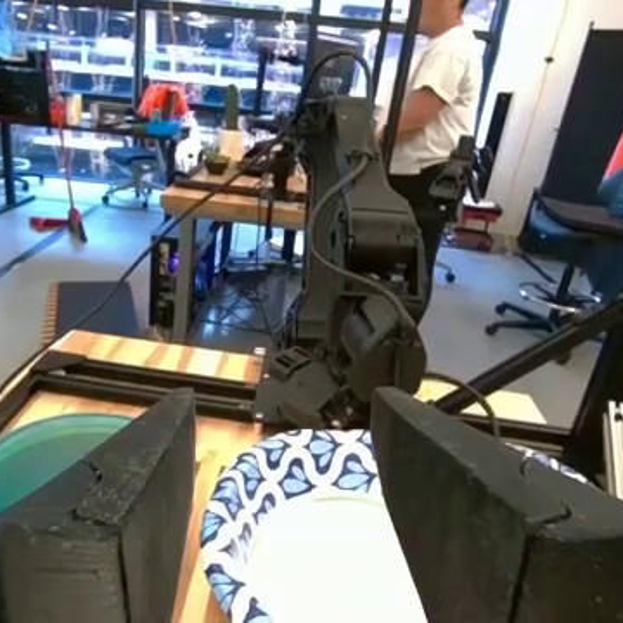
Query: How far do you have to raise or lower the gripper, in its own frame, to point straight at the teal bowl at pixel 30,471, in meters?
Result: It's 0.146 m down.
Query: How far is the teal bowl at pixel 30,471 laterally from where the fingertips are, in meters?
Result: Looks like 0.133 m to the left.
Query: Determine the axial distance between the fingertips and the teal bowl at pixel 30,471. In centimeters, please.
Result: About 18.6 cm along the axis.
